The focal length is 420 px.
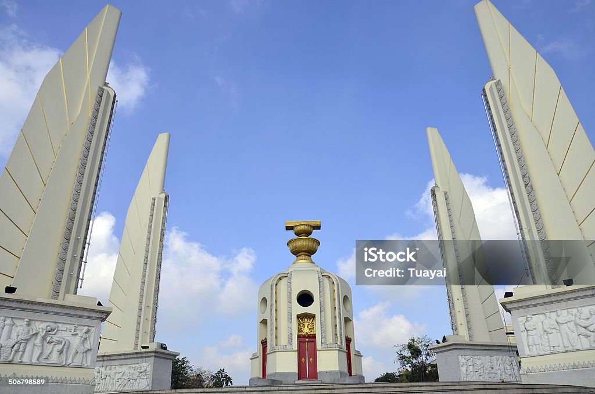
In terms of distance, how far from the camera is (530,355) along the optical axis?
8.73 m

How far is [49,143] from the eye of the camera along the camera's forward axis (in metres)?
9.73

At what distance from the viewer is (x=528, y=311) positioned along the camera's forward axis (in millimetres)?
8875

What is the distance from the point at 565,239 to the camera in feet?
29.6

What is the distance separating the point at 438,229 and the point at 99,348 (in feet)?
49.5

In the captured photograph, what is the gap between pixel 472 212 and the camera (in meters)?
20.8

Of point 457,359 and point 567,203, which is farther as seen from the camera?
point 457,359

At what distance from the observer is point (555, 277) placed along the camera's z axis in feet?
28.8

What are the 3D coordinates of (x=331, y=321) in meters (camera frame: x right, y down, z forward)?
(1.64, 5.99, 20.53)

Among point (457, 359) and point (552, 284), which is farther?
point (457, 359)

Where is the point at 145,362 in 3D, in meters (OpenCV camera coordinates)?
(-5.52, 6.00, 15.43)

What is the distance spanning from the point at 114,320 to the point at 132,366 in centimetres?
314

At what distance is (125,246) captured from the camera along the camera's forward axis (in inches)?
782

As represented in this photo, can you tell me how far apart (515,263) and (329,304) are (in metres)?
9.51

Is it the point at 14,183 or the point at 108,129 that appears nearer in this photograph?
the point at 14,183

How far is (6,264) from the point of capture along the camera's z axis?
825cm

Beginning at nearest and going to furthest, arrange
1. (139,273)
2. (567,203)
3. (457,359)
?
(567,203) → (457,359) → (139,273)

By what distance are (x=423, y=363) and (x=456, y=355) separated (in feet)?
57.3

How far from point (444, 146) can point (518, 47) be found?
981 centimetres

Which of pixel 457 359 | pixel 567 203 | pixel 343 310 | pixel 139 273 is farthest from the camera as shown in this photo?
pixel 343 310

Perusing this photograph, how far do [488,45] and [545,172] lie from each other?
14.2ft

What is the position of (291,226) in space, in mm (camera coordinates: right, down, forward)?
(-312, 1691, 24016)

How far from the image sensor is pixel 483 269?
18.3 metres
